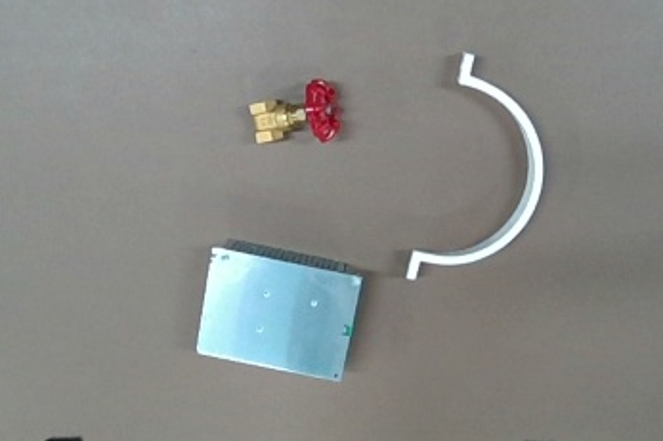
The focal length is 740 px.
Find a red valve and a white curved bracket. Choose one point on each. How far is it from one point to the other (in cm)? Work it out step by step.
Red valve: pixel (320, 94), depth: about 60.1 cm
White curved bracket: pixel (532, 189), depth: about 62.7 cm
Gap in the image plane: about 19.4 cm
Depth gap = 62.7 - 60.1 = 2.6 cm
Straight-line distance = sqrt(gap in the image plane^2 + depth gap^2) = sqrt(19.4^2 + 2.6^2) = 19.6 cm
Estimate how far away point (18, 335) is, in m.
0.690
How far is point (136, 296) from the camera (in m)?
0.680
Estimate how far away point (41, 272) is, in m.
0.679
